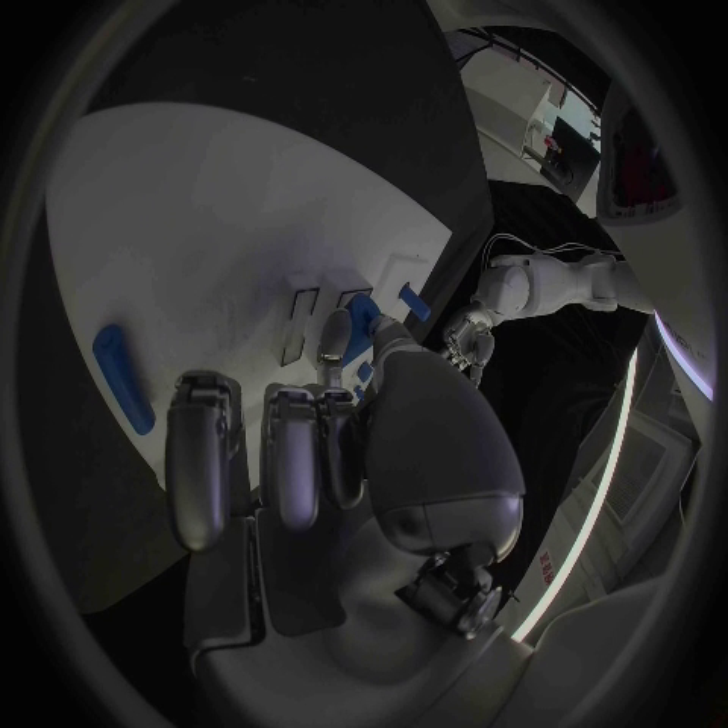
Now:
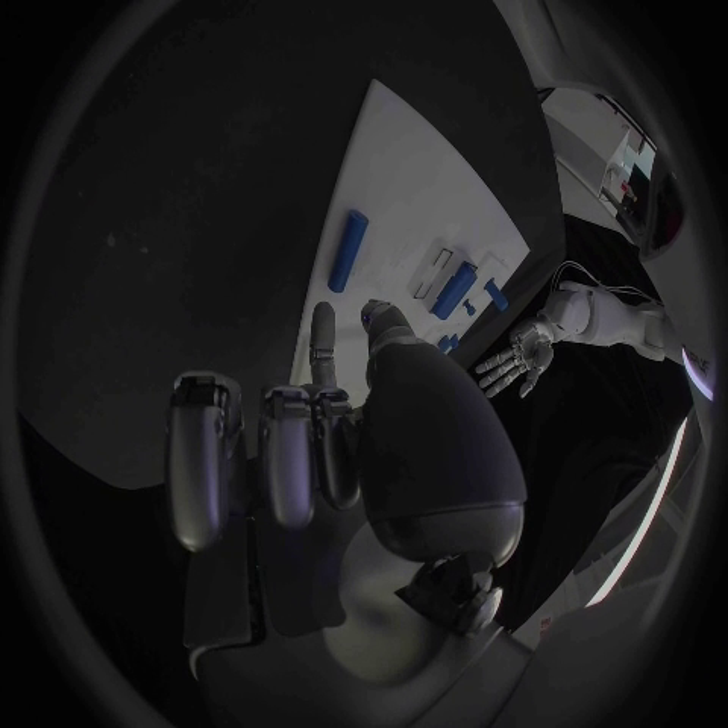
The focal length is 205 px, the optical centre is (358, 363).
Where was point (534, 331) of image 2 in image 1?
[469, 325]
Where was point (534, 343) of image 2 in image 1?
[471, 335]
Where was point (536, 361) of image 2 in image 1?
[476, 356]
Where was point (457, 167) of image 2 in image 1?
[273, 166]
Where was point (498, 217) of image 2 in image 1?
[393, 211]
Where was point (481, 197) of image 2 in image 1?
[350, 194]
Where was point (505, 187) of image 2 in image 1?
[395, 165]
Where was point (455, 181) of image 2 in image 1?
[280, 189]
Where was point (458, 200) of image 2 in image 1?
[302, 217]
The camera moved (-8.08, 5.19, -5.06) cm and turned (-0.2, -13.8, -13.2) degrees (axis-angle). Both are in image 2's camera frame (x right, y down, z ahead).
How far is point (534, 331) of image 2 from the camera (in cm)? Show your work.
Same point in image 1: (469, 325)
Lens distortion: too large to triangulate
Depth: about 33.9 cm
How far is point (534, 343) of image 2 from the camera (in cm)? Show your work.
Same point in image 1: (471, 335)
Lens distortion: too large to triangulate
Depth: about 34.5 cm
